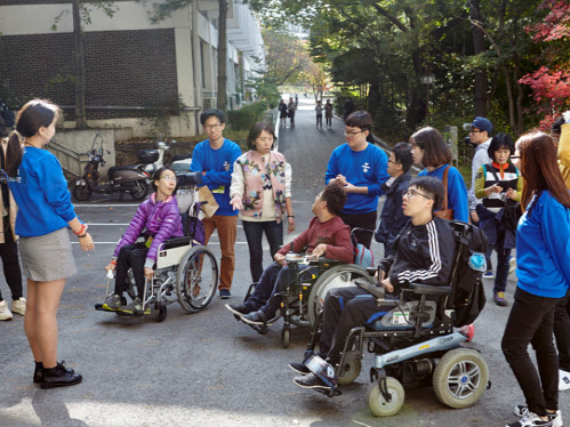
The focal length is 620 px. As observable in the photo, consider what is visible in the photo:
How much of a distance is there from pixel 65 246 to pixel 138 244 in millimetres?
1551

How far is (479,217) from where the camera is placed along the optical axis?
6.59 m

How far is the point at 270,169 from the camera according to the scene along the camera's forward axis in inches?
242

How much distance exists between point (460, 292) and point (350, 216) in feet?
6.32

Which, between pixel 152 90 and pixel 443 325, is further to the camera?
pixel 152 90

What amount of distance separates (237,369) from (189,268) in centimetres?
155

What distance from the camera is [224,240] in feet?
21.5

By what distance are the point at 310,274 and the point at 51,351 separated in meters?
2.07

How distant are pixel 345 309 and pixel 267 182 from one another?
2.35 meters

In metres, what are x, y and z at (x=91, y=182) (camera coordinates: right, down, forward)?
(-4.69, -0.76, 15.01)

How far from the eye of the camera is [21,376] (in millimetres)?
4733

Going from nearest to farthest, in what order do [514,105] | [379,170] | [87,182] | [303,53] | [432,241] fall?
[432,241] < [379,170] < [87,182] < [514,105] < [303,53]

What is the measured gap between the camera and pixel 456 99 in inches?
935

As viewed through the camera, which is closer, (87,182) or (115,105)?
(87,182)

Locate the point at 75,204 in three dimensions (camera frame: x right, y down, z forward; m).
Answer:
(-4.97, -0.20, 14.69)

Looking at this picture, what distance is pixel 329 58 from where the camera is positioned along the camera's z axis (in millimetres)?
28800

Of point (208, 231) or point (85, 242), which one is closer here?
point (85, 242)

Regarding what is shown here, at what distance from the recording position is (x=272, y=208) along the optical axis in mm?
6169

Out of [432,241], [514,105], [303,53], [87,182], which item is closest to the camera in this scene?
[432,241]

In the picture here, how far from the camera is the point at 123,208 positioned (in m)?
14.0

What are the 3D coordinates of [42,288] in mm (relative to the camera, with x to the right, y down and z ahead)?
(-1686, 521, 4299)

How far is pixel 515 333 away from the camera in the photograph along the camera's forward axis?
358 cm

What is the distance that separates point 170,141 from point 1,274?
11.7 m
